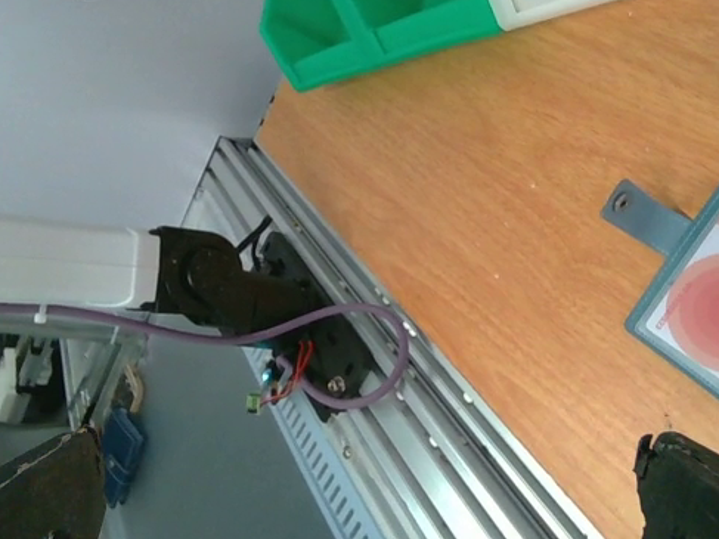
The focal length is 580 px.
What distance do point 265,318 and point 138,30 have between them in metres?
0.37

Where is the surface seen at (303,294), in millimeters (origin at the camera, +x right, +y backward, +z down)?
(-47, -493, 21)

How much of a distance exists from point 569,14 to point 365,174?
0.659 ft

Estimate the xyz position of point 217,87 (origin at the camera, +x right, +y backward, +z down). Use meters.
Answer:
(-0.169, -0.688, -0.216)

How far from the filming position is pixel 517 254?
0.36 metres

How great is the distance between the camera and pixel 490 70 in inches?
15.84

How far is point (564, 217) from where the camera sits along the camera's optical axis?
0.34 m

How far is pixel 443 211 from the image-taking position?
0.42 metres

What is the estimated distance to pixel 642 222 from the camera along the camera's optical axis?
0.28 meters

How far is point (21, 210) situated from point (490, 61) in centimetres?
55.5

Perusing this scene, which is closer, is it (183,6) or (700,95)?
(700,95)

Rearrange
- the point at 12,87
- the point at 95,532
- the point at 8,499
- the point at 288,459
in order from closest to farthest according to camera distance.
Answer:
the point at 8,499 < the point at 95,532 < the point at 288,459 < the point at 12,87

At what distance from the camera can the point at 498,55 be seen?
40.0 centimetres

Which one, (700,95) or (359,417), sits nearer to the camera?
(700,95)

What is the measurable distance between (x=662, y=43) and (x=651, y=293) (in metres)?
0.14

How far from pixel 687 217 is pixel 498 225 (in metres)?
0.12

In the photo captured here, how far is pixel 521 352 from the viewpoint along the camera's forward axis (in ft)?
1.14

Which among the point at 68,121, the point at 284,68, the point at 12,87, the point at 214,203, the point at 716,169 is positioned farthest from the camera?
the point at 214,203

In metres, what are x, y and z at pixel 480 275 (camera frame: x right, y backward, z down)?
(0.079, -0.380, 0.004)

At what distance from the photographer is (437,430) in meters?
0.38

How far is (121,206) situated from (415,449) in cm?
50.9

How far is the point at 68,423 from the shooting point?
1026mm

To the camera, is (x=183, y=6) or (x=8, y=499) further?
(x=183, y=6)
